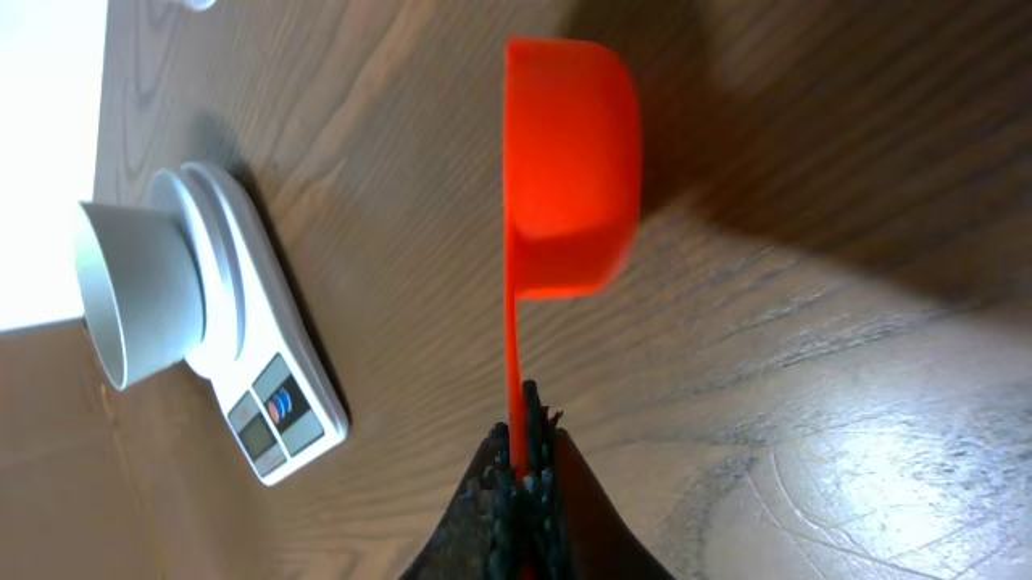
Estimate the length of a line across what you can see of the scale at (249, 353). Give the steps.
Physical span ≈ 21.0 cm
Edge pixels: (144, 209), (266, 484)
Span in the image = sqrt((266 - 144)^2 + (484 - 209)^2) = 301 px
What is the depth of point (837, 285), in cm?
12.4
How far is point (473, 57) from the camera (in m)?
0.188
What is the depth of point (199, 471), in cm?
57.6
